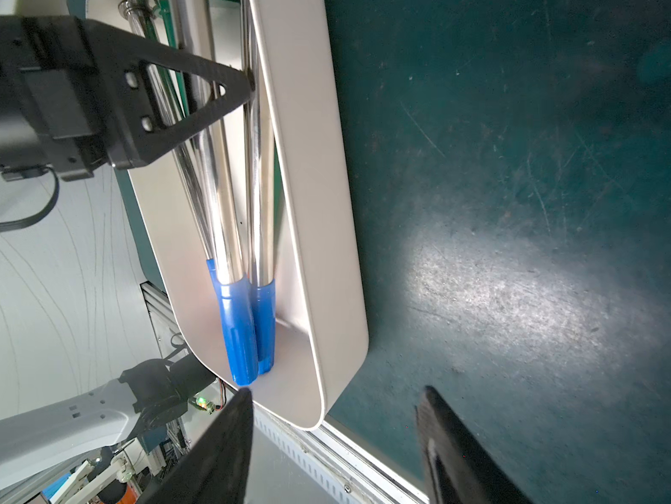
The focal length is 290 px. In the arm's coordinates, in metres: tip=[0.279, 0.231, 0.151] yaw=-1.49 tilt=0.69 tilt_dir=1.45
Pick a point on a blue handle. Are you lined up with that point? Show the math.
Blue handle: pixel (232, 294)
Where the gripper would land if lowered straight down: (460, 265)
Gap right in the picture ≈ -0.161 m
Gap up in the picture ≈ -0.045 m
Picture right, in the arm's axes = (cos(yaw), sin(yaw)) = (cos(-1.49), sin(-1.49)) = (0.081, -0.997)
Picture up, in the arm's axes = (-sin(yaw), cos(yaw)) = (0.997, 0.081)
Move = gap right × picture right + gap up × picture up = -0.161 × (0.081, -0.997) + (-0.045) × (0.997, 0.081) = (-0.058, 0.157) m
New position = tip + move = (0.279, 0.231) + (-0.058, 0.157) = (0.221, 0.388) m
Length of the move = √((-0.058)² + 0.157²) = 0.167 m
Lined up (within 0.02 m)? 0.167 ≥ 0.02, so no
